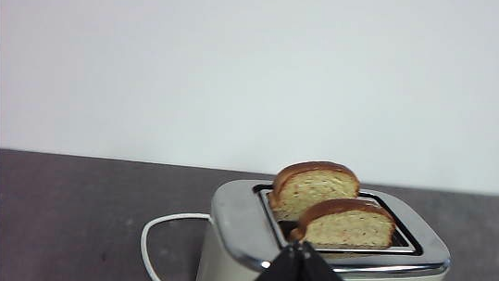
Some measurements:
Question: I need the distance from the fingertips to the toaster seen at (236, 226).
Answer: Approximately 27.0cm

